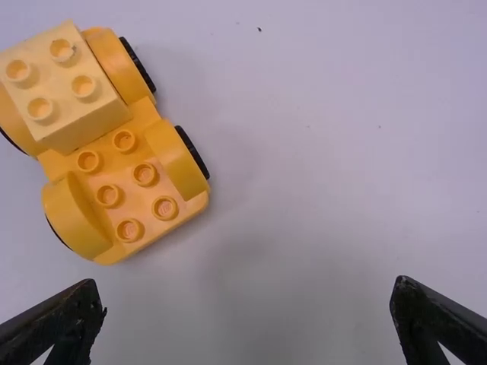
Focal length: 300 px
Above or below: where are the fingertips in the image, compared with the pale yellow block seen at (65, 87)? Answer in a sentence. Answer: In the image, the fingertips are below the pale yellow block seen at (65, 87).
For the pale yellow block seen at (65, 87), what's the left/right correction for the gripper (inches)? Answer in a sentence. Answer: The side-to-side move that centers the gripper on the pale yellow block seen at (65, 87) is 2.5 inches left.
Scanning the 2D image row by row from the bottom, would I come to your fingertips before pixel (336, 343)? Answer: No.
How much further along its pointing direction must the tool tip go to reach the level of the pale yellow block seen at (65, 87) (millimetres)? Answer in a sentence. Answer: The approach-axis offset between the TCP and the pale yellow block seen at (65, 87) is 39 millimetres.
